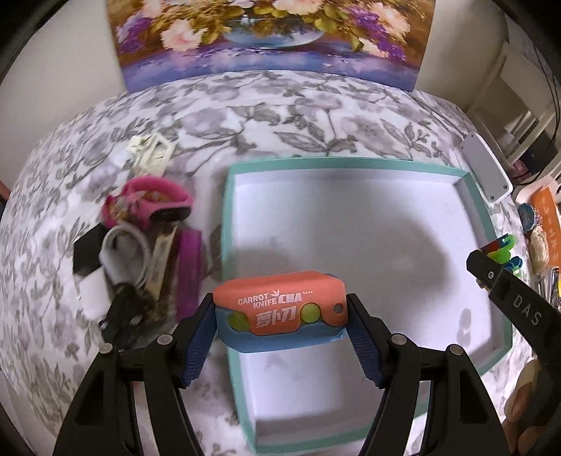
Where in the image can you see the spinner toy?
(503,249)

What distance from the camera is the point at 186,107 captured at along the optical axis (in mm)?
255

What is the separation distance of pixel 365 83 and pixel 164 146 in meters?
0.351

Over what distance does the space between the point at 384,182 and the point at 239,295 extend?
0.628ft

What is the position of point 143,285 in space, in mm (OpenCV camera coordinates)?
(-114, 37, 153)

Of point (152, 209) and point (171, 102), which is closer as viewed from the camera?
point (152, 209)

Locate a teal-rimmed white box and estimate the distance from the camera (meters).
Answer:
[226,218], 0.160 meters

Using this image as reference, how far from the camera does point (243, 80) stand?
281mm

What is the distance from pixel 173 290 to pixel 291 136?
206 millimetres

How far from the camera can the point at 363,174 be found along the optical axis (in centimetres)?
20.0

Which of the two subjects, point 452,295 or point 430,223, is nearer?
point 452,295

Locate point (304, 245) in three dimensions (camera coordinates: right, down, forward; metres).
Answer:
(0.021, 0.004, 0.181)

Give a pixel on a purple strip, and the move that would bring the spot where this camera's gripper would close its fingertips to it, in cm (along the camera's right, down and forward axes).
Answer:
(189,270), offset (-7.3, -1.1, 3.4)

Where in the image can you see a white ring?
(123, 253)

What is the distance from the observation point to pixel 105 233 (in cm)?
16.0

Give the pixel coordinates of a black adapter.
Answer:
(88, 253)

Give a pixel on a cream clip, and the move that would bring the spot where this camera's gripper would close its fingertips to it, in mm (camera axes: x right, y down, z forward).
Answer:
(153, 153), offset (-146, -136, 72)

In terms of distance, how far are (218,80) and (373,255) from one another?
36.2 centimetres

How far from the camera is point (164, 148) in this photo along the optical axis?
0.211m

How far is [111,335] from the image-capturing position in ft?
0.411

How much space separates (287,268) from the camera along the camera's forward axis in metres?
0.174

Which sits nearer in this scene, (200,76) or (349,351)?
(349,351)

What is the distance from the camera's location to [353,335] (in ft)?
0.302
